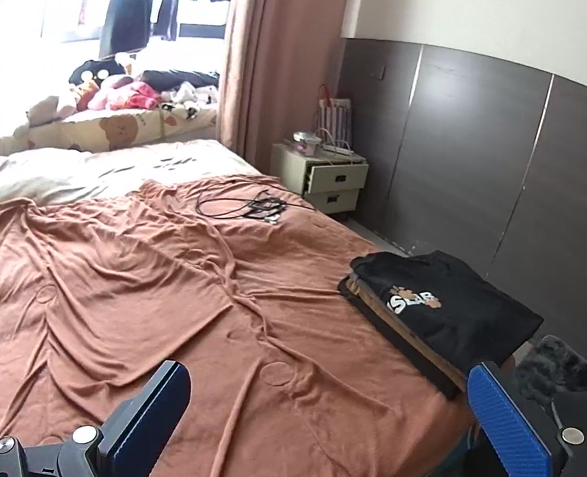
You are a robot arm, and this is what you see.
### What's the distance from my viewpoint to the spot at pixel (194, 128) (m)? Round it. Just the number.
1.73

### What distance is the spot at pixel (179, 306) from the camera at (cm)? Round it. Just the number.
64

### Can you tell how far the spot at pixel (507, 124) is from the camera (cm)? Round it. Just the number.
118

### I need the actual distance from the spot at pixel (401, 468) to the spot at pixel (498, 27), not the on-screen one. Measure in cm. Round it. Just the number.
167

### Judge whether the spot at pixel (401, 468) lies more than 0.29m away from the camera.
Yes.

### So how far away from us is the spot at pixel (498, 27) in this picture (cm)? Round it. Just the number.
109

